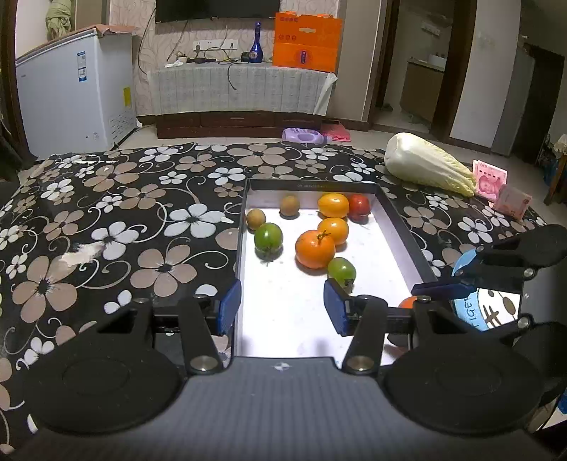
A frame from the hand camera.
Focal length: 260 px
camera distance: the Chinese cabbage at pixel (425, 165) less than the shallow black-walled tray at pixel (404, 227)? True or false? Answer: false
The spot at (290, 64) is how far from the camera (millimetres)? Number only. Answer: 1487
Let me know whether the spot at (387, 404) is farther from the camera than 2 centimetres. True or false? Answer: true
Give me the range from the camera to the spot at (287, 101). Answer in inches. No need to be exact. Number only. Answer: 64
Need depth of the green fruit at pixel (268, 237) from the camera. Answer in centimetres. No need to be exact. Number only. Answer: 26
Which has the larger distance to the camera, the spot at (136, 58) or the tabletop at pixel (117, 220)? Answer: spot at (136, 58)
